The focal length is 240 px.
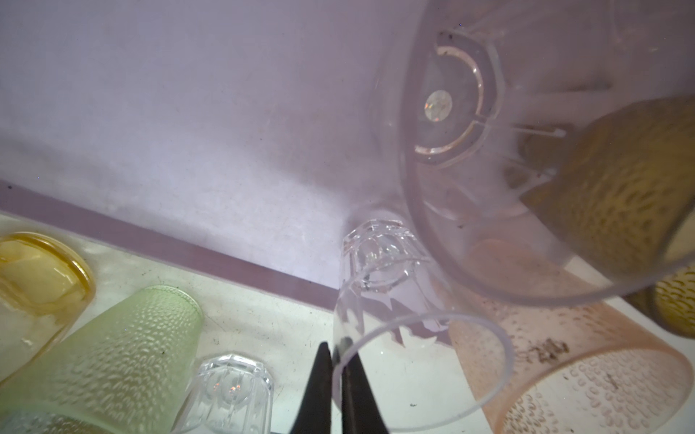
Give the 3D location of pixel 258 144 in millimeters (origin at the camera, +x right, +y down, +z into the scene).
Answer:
(-42, -36, 129)

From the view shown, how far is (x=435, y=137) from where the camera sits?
131 millimetres

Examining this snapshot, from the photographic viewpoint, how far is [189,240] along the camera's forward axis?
151 millimetres

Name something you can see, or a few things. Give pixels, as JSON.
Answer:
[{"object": "clear faceted glass", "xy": [379, 286]}]

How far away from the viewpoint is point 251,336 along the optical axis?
19.0 centimetres

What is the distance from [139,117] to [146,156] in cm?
1.8

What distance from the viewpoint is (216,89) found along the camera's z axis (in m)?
0.118

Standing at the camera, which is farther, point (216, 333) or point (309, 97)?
point (216, 333)

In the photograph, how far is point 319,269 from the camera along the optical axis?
6.44 inches

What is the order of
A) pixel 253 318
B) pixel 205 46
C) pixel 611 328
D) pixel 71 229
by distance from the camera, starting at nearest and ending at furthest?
pixel 611 328
pixel 205 46
pixel 71 229
pixel 253 318

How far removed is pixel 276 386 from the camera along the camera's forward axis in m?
0.215

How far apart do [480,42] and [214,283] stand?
0.662 feet

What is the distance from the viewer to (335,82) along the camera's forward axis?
0.390 ft

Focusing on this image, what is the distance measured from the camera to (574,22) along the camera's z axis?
0.113 meters

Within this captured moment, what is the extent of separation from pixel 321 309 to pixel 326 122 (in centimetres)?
11.2

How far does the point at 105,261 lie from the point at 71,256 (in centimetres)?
1.7

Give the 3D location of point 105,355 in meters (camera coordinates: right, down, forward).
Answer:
(-0.110, 0.061, 0.115)

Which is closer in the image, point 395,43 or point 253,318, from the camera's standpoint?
point 395,43
